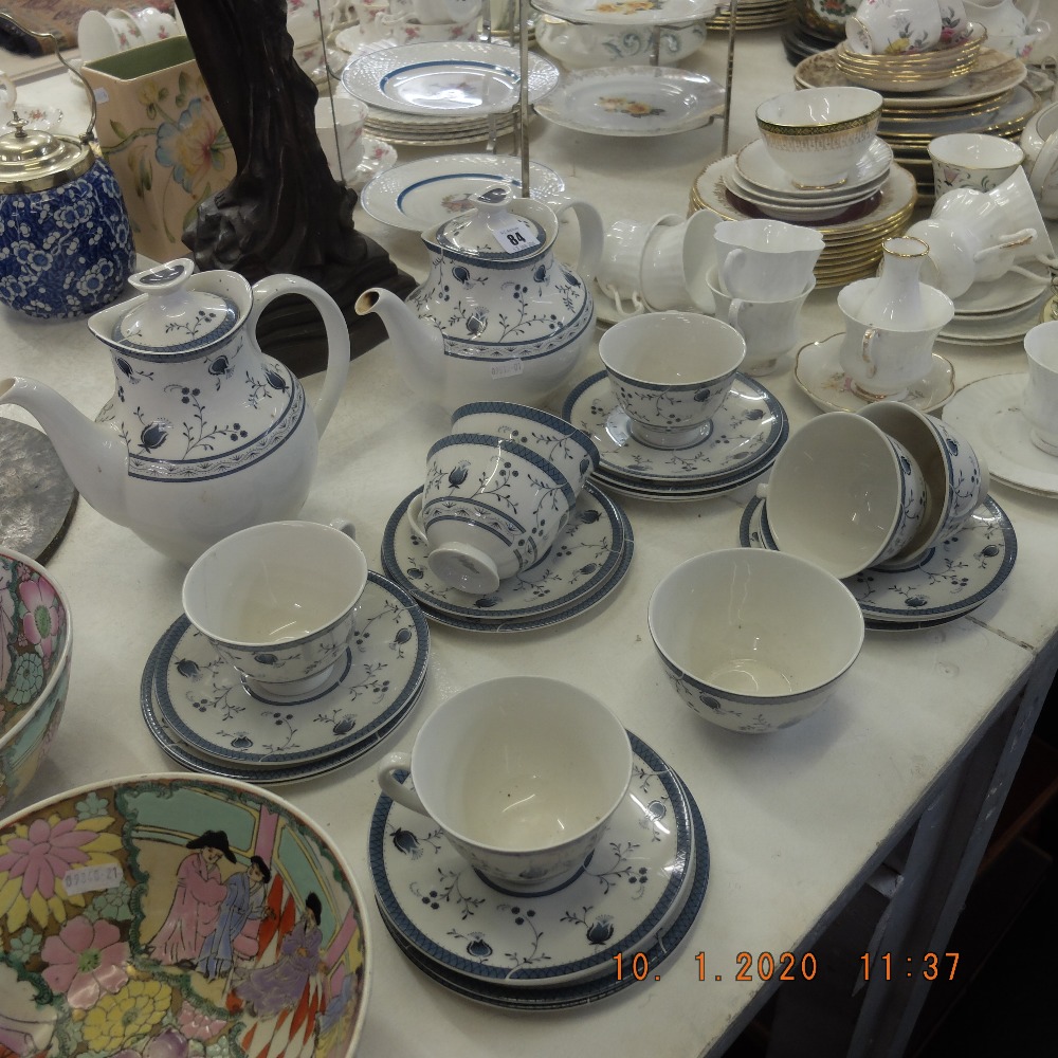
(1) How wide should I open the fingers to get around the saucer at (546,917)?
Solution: 14.7 centimetres
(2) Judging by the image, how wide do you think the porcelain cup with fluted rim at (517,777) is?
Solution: 10.1 centimetres
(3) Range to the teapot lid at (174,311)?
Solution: 85.9 centimetres
